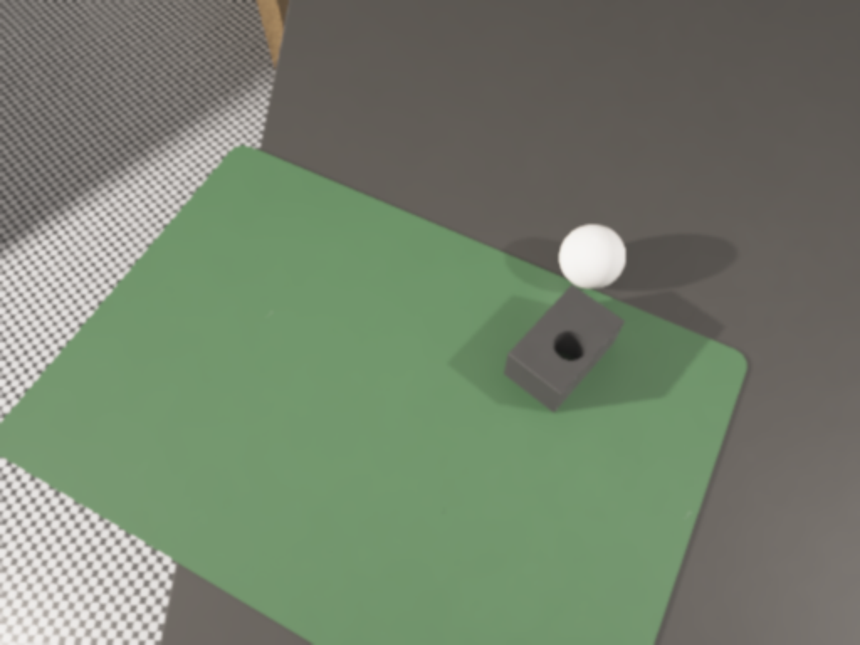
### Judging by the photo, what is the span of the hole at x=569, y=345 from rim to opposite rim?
2.0 cm

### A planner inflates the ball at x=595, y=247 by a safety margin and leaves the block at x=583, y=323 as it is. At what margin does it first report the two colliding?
1.1 cm

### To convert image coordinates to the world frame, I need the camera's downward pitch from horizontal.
62°

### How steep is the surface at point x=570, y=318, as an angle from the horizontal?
0°

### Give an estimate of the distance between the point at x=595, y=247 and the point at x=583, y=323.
5.2 cm

